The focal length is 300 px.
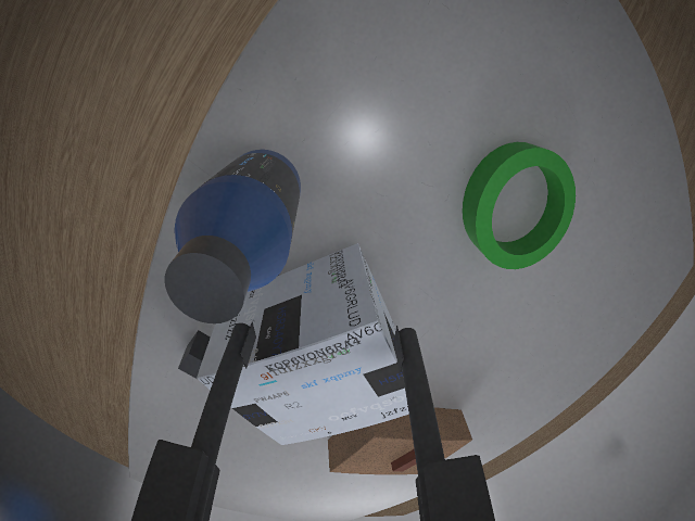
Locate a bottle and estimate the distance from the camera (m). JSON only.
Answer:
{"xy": [234, 236], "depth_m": 0.102}

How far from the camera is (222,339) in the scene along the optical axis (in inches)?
7.53

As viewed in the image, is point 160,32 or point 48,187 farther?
point 48,187

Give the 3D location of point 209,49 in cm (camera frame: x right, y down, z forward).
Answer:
(-44.4, -67.8, 70.4)

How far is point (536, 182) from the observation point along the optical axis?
211mm

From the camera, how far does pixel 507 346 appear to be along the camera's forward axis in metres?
0.315

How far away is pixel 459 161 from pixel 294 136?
0.392 feet

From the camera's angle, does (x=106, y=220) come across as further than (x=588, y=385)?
Yes

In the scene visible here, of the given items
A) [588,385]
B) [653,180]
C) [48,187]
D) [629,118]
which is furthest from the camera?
[48,187]

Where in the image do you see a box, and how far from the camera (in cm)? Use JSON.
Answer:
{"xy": [315, 353], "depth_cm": 15.8}

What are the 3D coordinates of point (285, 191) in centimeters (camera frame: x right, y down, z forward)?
(-3.1, -3.4, 14.2)

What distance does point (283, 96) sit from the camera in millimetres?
167

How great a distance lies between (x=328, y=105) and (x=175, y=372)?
324 millimetres

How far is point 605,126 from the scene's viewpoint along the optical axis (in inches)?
7.21

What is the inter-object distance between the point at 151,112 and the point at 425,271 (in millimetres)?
1055

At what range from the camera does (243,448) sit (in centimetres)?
40.0

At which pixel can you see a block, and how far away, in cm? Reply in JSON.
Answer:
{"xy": [404, 461], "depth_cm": 32.0}

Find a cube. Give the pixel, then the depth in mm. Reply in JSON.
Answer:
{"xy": [194, 354], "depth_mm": 236}

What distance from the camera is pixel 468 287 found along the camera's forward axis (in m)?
0.259

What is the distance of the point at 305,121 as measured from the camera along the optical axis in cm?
17.7

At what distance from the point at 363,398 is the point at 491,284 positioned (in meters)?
0.165
